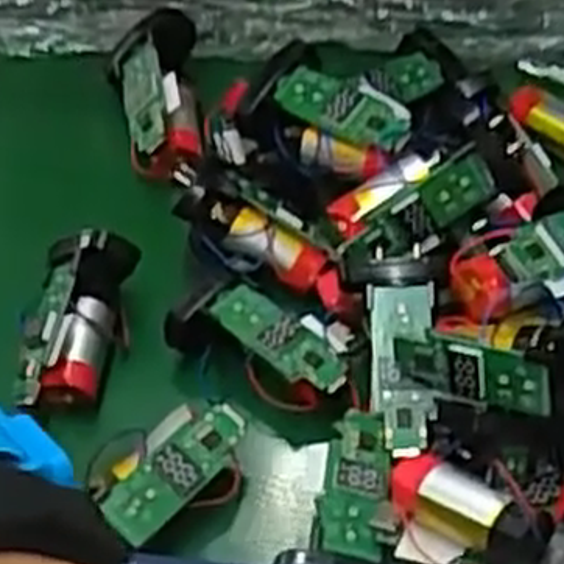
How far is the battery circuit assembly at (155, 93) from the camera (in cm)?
37.6
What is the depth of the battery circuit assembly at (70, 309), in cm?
33.2
